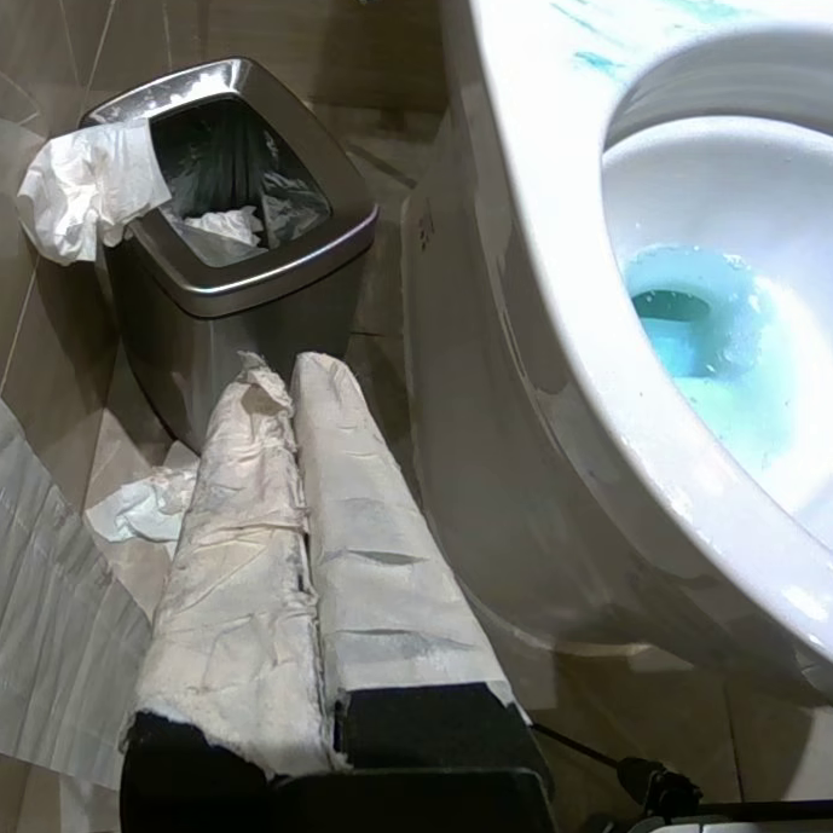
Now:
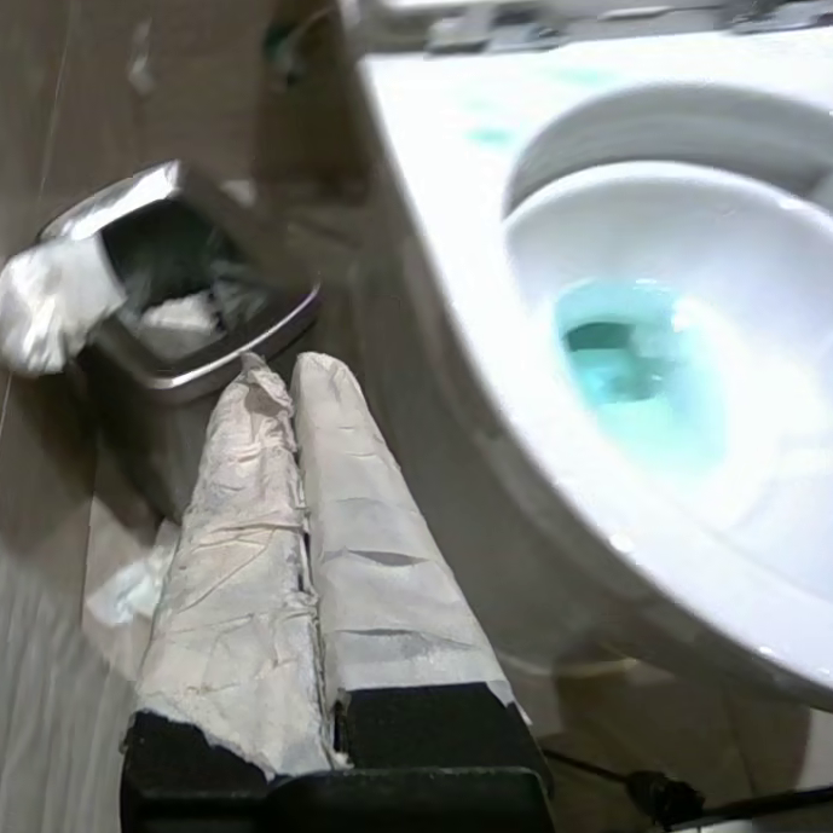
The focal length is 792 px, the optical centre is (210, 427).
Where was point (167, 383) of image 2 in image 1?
[202, 291]
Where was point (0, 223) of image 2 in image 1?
[45, 101]
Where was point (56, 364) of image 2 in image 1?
[89, 253]
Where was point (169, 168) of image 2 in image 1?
[231, 67]
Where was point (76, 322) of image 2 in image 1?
[115, 212]
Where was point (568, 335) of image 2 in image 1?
[636, 300]
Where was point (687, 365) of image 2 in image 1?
[760, 349]
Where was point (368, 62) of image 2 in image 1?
out of view
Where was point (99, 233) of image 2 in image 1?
[148, 124]
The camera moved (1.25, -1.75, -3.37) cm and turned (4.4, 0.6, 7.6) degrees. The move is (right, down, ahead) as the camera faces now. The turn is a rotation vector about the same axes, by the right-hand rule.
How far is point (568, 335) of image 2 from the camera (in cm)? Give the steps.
In image 1: (636, 300)
Lens distortion: small
With the camera's turn undone = (636, 300) rotated by (-4.4, -0.6, -7.6) degrees = (604, 309)
Parallax in x = 604 - 568 = 36 px
Pixels from centre = 604 - 210 = 394 px
Depth = (focal length · move right - pixels from centre · move ahead) / parallax = (792 · 1.25 - 394 · (-3.37)) / 36 = (990 - (-1327.78)) / 36 = 2317.78 / 36 = 64.4 cm
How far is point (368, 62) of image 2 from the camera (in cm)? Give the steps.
In image 1: out of view, so can't triangulate
Depth by eye ≈ 57.4 cm
